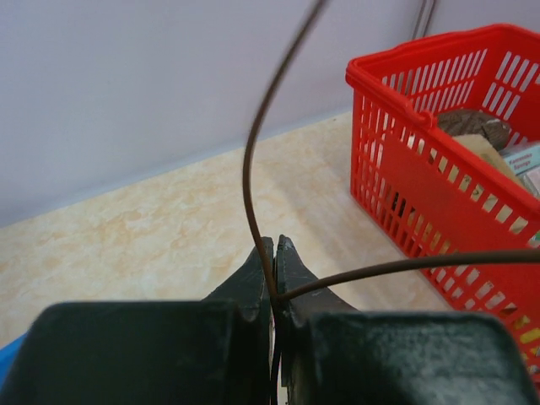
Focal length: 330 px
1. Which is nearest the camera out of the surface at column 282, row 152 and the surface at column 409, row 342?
The surface at column 409, row 342.
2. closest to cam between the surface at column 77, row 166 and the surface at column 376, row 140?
The surface at column 376, row 140.
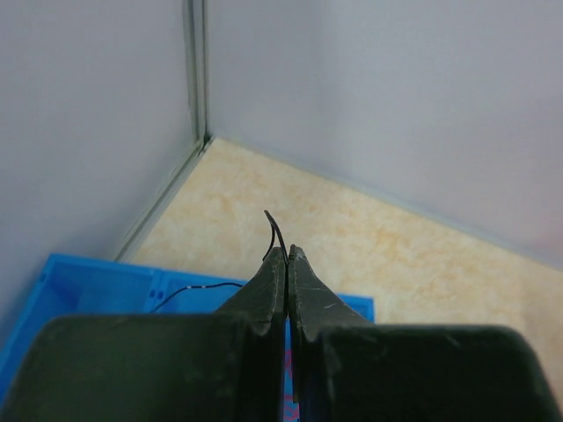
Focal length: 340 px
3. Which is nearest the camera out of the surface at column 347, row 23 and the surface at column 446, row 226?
The surface at column 347, row 23.
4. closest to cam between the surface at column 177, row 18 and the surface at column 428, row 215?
The surface at column 177, row 18.
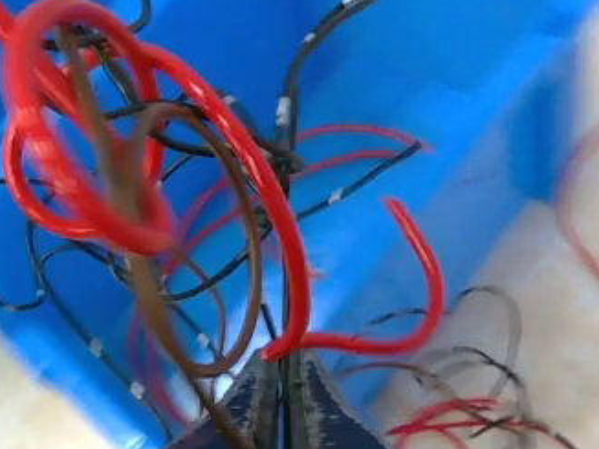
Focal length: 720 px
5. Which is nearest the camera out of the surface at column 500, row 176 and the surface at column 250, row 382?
The surface at column 250, row 382.
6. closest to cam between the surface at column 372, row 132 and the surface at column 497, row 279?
The surface at column 497, row 279.
